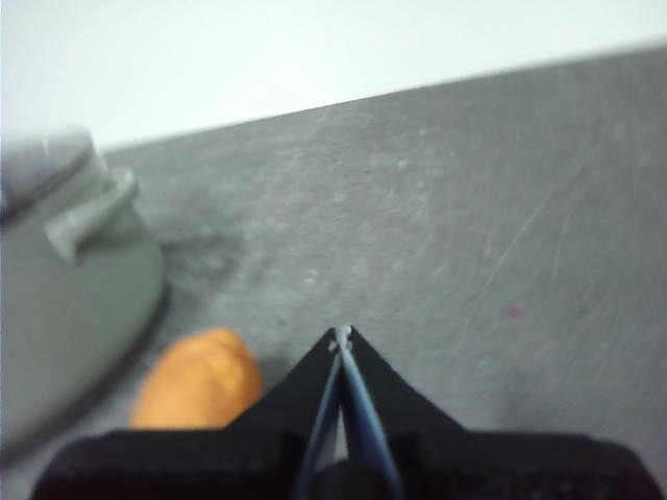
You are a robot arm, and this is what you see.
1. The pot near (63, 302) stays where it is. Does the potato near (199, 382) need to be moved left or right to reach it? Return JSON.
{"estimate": "left"}
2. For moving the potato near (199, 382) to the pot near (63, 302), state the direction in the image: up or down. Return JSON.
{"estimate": "up"}
